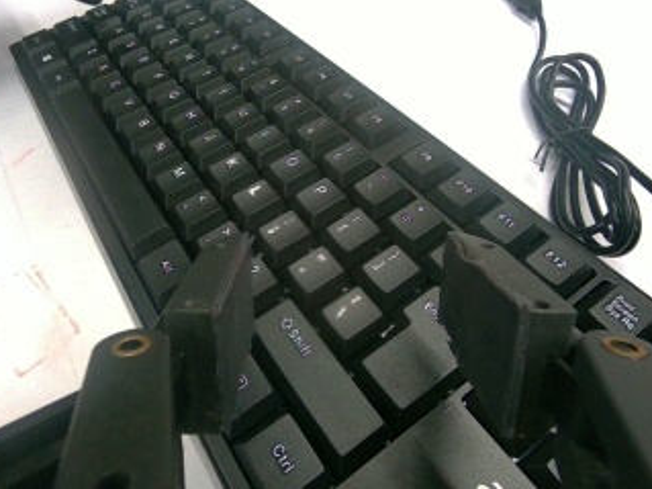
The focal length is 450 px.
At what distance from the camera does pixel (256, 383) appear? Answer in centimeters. 12.2 cm.
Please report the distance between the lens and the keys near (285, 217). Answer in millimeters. 153 mm.
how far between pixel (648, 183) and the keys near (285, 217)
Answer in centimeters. 12.0 cm.
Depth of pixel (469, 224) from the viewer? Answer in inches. 5.9 in.
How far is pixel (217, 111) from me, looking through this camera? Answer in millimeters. 191 mm.
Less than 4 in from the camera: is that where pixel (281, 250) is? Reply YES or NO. NO.
